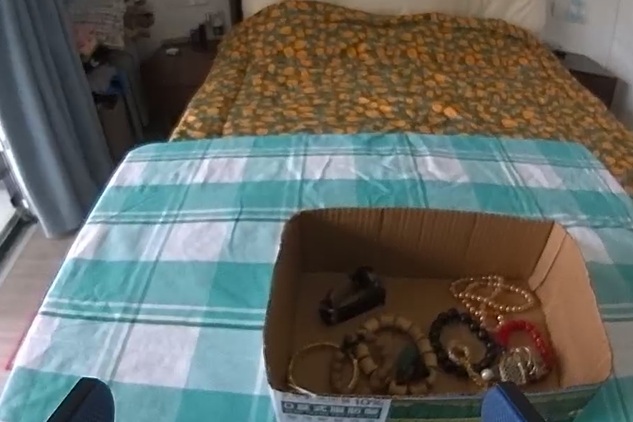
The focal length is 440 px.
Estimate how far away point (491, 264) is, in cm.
46.5
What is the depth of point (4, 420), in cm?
36.8
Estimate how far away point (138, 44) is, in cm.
213.6
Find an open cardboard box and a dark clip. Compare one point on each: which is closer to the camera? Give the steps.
Open cardboard box: at (571, 285), depth ~ 38.5 cm
Dark clip: at (351, 296), depth ~ 43.9 cm
Compare the depths: 38.5 < 43.9
Answer: open cardboard box
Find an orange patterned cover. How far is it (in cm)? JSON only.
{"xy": [407, 71], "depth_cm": 176.0}
